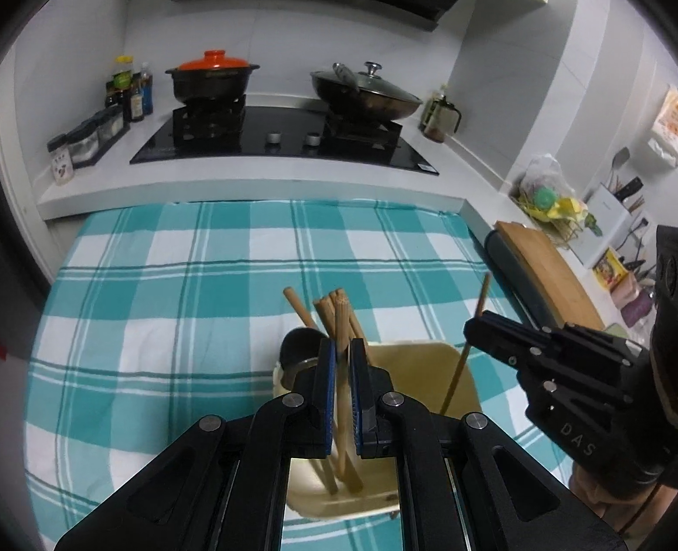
- From the camera's point of view, is the desk near <168, 295> more than 20 inches away? Answer yes or no.
= no
- Taking the surface at <292, 363> as the reference, how far behind it is the surface at <214, 407> in depth? Report lengths in inches. Digits only.
= 3.2
- Which is at less depth: the surface at <270, 291> or the surface at <476, 159>?
= surface at <270, 291>
- Nearer to camera: the surface at <437, 94>, or the surface at <143, 141>?
= surface at <143, 141>
- Please determine how far apart the surface at <476, 159> and the desk near <168, 295> are. Report lengths in inches. Digits only.
= 37.5
- Tell me the distance from the viewpoint to the surface at <468, 418>. Report lengths in inches. Digits only.
= 2.6
